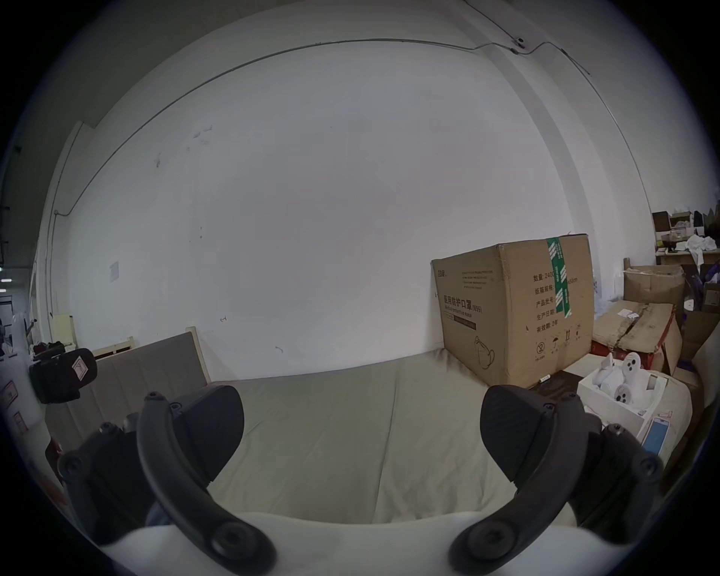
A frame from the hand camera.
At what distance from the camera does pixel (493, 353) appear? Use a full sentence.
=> The camera is separated from pixel (493, 353) by 61.5 cm.
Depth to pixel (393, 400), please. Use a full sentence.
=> The camera is separated from pixel (393, 400) by 71.4 cm.
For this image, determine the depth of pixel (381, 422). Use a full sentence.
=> Seen from the camera, pixel (381, 422) lies at a depth of 59.0 cm.
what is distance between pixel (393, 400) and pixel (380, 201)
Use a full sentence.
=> The distance from pixel (393, 400) to pixel (380, 201) is 97.9 cm.
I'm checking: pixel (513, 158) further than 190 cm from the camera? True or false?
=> false
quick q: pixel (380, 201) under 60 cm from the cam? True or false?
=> false
